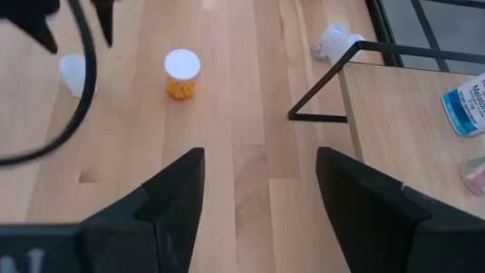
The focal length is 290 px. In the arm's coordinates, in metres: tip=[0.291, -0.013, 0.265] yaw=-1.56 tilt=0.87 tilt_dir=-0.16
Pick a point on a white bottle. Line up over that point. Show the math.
White bottle: at (482, 104)
Where the gripper would land: (194, 230)
Gap right in the picture ≈ 0.252 m
Gap up in the picture ≈ 0.097 m
Picture right, in the arm's axes = (cos(yaw), sin(yaw)) = (cos(-1.56), sin(-1.56)) = (0.011, -1.000)
Picture up, in the arm's axes = (-sin(yaw), cos(yaw)) = (1.000, 0.011)
Move = gap right × picture right + gap up × picture up = 0.252 × (0.011, -1.000) + 0.097 × (1.000, 0.011) = (0.100, -0.251) m
Target = tip + move = (0.291, -0.013) + (0.100, -0.251) = (0.391, -0.264) m
Length of the move = √(0.100² + (-0.251)²) = 0.270 m
Lined up before the move (within 0.02 m)? 0.270 ≥ 0.02, so no
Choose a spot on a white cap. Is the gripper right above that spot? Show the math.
White cap: at (182, 65)
Where the gripper would land: (194, 230)
Gap right in the picture ≈ -0.032 m
Gap up in the picture ≈ 0.185 m
Picture right, in the arm's axes = (cos(yaw), sin(yaw)) = (cos(-1.56), sin(-1.56)) = (0.011, -1.000)
Picture up, in the arm's axes = (-sin(yaw), cos(yaw)) = (1.000, 0.011)
Move = gap right × picture right + gap up × picture up = -0.032 × (0.011, -1.000) + 0.185 × (1.000, 0.011) = (0.185, 0.034) m
Target = tip + move = (0.291, -0.013) + (0.185, 0.034) = (0.476, 0.021) m
Length of the move = √(0.185² + 0.034²) = 0.188 m
Lined up (within 0.02 m)? 0.188 ≥ 0.02, so no
